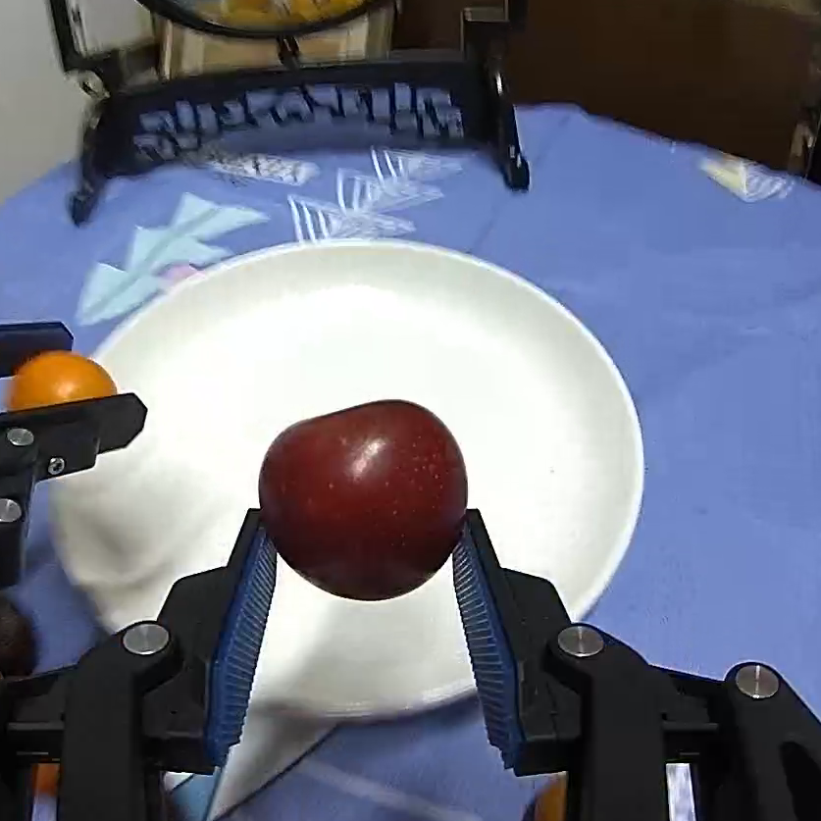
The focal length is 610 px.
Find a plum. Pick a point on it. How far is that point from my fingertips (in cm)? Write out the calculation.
Where the fingertips would meet: pixel (371, 540), depth ≈ 12.9 cm
Plum: pixel (363, 487), depth ≈ 10.0 cm
Ahead = object depth - fingertip depth = 10.0 - 12.9 = -2.9 cm
Right of the fingertips ≈ -0.2 cm
Down from the fingertips ≈ -1.8 cm
Total distance = sqrt(ahead^2 + right^2 + down^2) = sqrt((-2.9)^2 + (-0.2)^2 + (-1.8)^2) = 3.4 cm
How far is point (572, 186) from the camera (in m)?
0.471
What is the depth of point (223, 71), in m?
0.463
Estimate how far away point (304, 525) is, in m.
0.102
